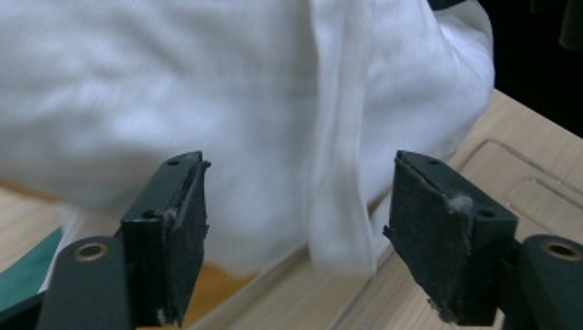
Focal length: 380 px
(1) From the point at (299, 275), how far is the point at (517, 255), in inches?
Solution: about 8.0in
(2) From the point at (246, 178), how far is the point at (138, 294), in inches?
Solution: about 3.5in
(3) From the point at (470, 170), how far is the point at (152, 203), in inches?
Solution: about 15.2in
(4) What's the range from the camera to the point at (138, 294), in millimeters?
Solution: about 70mm
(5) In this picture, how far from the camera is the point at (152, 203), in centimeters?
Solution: about 7.3cm
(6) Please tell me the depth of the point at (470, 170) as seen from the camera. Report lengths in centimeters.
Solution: about 39.7cm
